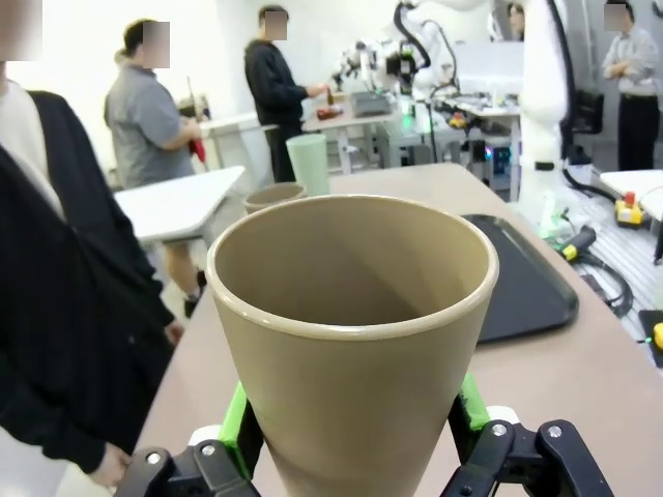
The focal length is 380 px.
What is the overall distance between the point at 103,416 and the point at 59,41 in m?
3.90

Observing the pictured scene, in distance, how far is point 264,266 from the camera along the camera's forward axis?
12.6 cm

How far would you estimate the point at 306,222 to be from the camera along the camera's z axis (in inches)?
5.09

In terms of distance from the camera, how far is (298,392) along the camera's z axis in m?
0.08

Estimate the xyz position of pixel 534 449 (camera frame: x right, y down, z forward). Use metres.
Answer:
(0.056, 0.054, 0.084)

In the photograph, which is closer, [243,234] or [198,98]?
[243,234]

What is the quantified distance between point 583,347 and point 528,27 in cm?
74.0

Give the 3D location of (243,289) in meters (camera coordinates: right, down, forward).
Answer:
(-0.028, 0.011, 0.118)

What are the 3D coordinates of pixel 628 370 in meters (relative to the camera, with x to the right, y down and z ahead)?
(0.333, 0.130, 0.312)

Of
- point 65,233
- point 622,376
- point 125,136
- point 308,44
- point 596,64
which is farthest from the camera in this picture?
point 308,44

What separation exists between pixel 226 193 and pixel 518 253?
33.11 inches

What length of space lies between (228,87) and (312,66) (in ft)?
4.66

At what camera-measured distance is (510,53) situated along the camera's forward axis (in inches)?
77.06

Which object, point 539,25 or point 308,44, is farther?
point 308,44

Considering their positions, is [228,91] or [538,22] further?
[228,91]

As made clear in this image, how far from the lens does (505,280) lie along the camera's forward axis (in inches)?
19.70

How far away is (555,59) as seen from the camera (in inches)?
26.55

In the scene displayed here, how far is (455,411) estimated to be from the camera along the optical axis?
111 millimetres

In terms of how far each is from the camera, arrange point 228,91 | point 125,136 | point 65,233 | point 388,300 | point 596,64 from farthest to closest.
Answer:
point 228,91 → point 596,64 → point 125,136 → point 65,233 → point 388,300

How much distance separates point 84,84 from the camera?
10.435ft

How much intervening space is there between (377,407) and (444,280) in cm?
5.7

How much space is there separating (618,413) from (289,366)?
1.240 feet

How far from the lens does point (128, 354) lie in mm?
586
